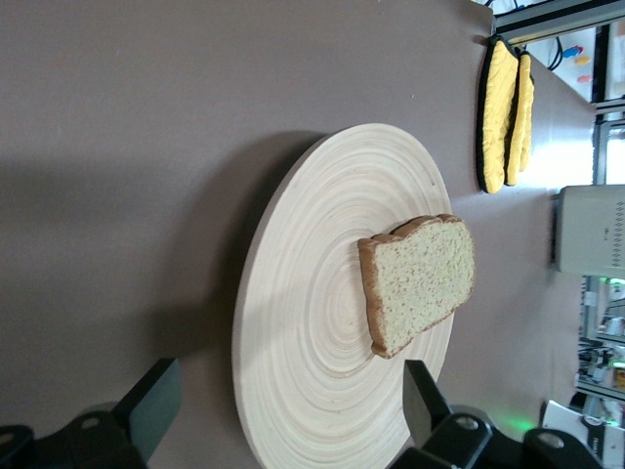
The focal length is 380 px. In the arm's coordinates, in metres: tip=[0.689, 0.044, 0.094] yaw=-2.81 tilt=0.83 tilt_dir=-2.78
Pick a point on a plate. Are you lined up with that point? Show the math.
Plate: pixel (319, 400)
Where the gripper would land if it went straight down: (180, 336)
Offset right in the picture ~ 0.111 m
Offset up in the picture ~ -0.078 m
Picture right, in the arm's axes = (cos(yaw), sin(yaw)) = (cos(-2.81), sin(-2.81)) = (-0.946, -0.326)
Picture up, in the arm's axes = (-sin(yaw), cos(yaw)) = (0.326, -0.946)
Move = offset right * picture right + offset up * picture up = 0.111 * (-0.946, -0.326) + (-0.078) * (0.326, -0.946) = (-0.130, 0.038) m
Target = tip + move = (0.689, 0.044) + (-0.130, 0.038) = (0.559, 0.082) m
Length of the move = sqrt((-0.130)**2 + 0.038**2) = 0.135 m
Lined up (within 0.02 m)? 0.135 >= 0.02, so no
